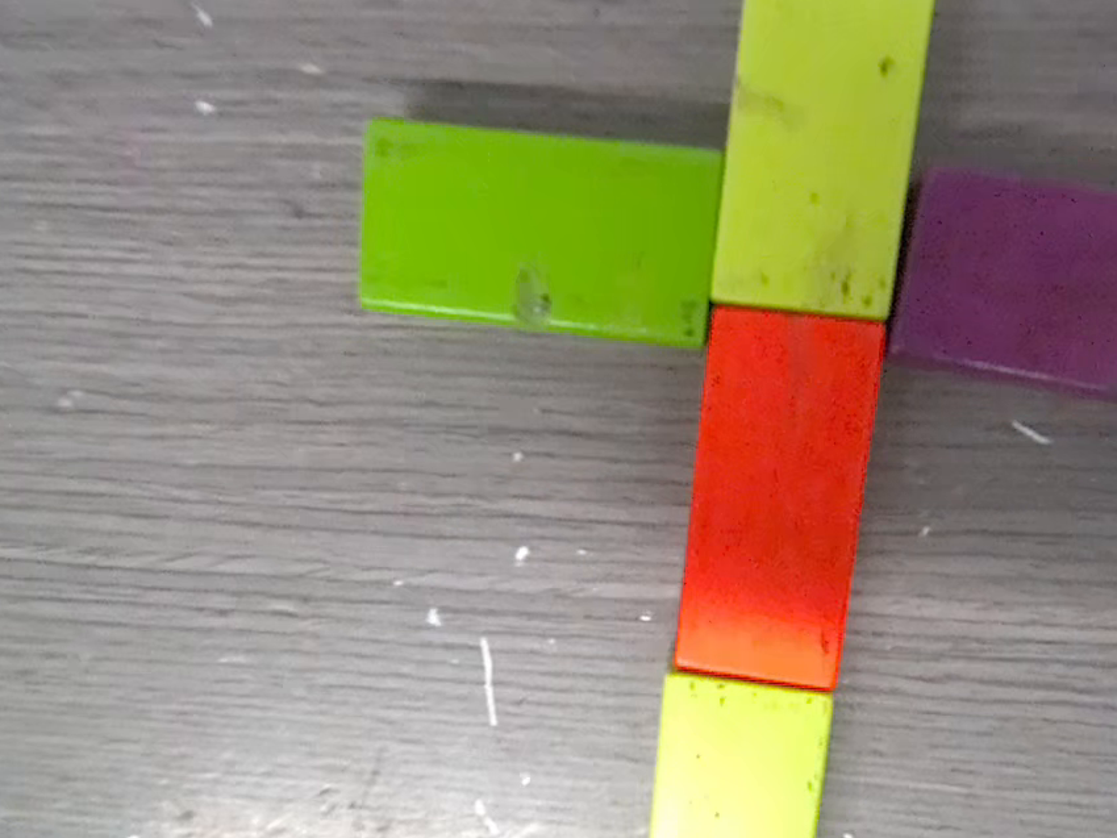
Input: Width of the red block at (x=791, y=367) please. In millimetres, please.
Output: Somewhere near 28 millimetres.
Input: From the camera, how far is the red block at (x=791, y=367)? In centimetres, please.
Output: Depth: 14.4 centimetres.
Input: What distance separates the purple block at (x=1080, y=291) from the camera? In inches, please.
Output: It's 5.5 inches away.
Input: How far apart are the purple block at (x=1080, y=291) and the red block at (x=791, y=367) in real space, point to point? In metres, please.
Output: Best guess: 0.046 metres.
